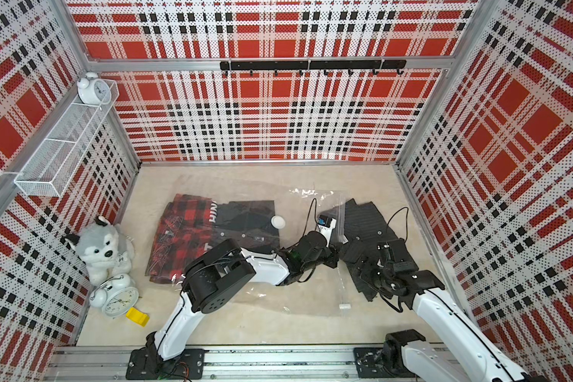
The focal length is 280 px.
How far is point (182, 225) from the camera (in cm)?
100.5
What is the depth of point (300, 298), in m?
0.865
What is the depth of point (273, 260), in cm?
66.1
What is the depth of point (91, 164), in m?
0.959
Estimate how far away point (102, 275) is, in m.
0.875
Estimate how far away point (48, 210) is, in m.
0.758
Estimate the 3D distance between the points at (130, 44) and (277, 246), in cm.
80.7
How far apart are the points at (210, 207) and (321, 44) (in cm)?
66.7
